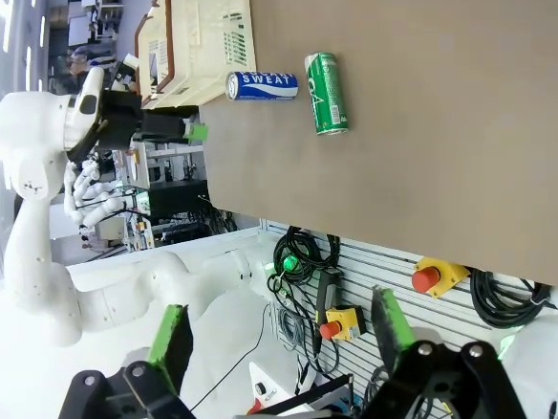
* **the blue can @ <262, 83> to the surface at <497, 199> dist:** 17.0 inches
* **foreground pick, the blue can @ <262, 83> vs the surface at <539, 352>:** The surface at <539, 352>
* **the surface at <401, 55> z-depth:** 17.1 inches
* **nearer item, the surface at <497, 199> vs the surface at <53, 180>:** The surface at <497, 199>
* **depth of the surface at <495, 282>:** 19.0 inches
